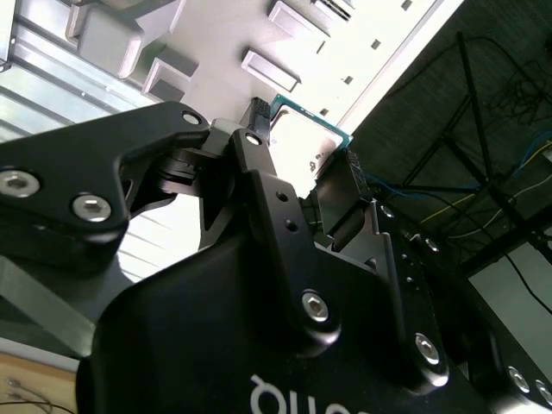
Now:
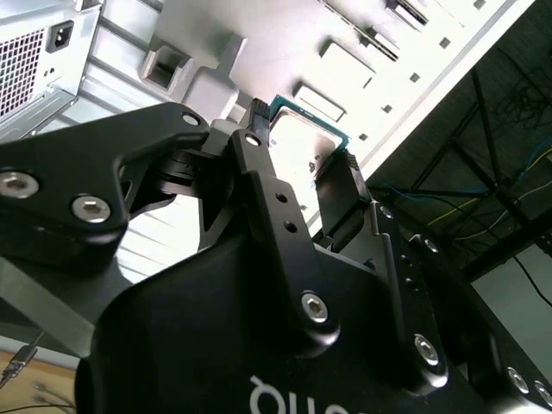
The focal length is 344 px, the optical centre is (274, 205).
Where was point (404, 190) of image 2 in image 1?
[395, 185]
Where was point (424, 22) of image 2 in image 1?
out of view
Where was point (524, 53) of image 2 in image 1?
[518, 45]
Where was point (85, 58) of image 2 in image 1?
[13, 18]
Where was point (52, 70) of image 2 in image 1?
out of view
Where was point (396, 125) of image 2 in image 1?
[357, 98]
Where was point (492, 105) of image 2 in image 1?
[486, 99]
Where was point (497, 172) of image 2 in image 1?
[488, 166]
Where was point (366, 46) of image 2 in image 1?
[314, 3]
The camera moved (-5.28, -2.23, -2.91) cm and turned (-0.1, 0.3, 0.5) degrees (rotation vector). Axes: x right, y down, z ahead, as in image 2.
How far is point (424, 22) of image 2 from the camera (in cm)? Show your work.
Match in image 1: out of view, so can't triangulate
Depth ≈ 29.0 cm
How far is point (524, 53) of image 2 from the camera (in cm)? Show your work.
Match in image 1: (518, 45)
Lens distortion: small
With the camera's turn undone = (518, 45) rotated by (0.1, -0.3, -0.5) degrees = (514, 43)
Disparity in x = 514 − 524 = -10 px
Pixels from centre = 514 − 274 = 240 px
Depth = (focal length × move right − pixels from centre × move ahead) ÷ disparity = (344 × (-5.28) − 240 × (-2.91)) ÷ (-10) = (-1816.32 − (-698.4)) ÷ (-10) = -1117.92 ÷ (-10) = 111.8 cm
